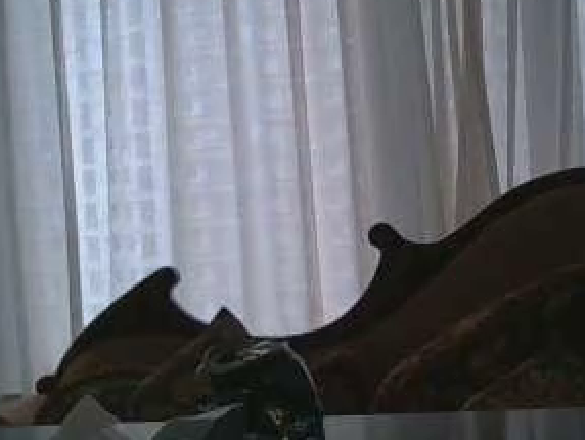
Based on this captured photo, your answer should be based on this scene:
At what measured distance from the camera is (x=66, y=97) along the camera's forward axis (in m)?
2.721

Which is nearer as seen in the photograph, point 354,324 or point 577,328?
point 577,328

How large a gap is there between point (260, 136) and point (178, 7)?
0.496 meters

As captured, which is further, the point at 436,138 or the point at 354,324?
the point at 436,138

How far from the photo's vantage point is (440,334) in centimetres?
169.5

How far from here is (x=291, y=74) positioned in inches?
101.03

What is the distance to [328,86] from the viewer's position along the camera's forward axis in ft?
8.331

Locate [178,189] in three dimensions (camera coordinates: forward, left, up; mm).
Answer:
(2643, 357, 98)

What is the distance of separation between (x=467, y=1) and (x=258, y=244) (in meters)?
1.006

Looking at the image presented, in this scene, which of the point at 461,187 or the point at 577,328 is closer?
the point at 577,328

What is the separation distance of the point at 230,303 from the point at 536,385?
1.315m

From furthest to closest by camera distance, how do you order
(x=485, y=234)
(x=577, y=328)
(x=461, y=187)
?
(x=461, y=187) → (x=485, y=234) → (x=577, y=328)

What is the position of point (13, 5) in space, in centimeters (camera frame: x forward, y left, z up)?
(276.8, 90.6, 70.6)

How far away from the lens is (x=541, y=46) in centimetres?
242.0

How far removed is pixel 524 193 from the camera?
182.7 centimetres

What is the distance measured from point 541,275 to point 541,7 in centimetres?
106.6

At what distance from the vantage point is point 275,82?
8.461 ft

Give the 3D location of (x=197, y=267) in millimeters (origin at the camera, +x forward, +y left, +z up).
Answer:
(2627, 298, -152)

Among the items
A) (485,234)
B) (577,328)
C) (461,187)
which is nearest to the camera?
(577,328)

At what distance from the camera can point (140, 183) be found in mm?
2669

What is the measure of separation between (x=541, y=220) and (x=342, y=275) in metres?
0.857

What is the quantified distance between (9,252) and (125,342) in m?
0.961

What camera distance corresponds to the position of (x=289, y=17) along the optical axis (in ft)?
8.406
